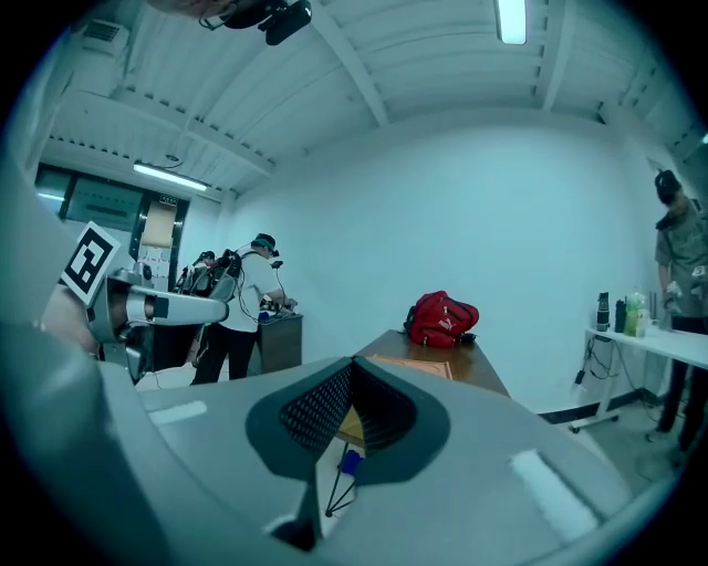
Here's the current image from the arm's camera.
Out of the point at (245, 305) and the point at (301, 171), closest to the camera is the point at (245, 305).
The direct distance between the point at (425, 140) and the point at (231, 344) works out to 230.8 cm.
The picture puts the point at (425, 140) at a depth of 116.8 cm.
In the real scene, the point at (301, 171) and the point at (245, 305) are separated by 175.5 cm, point to point.
A straight line from the point at (456, 187) to the point at (323, 158) would be 150.3 cm long.
The point at (231, 344) has a depth from the camera of 103.5 cm.
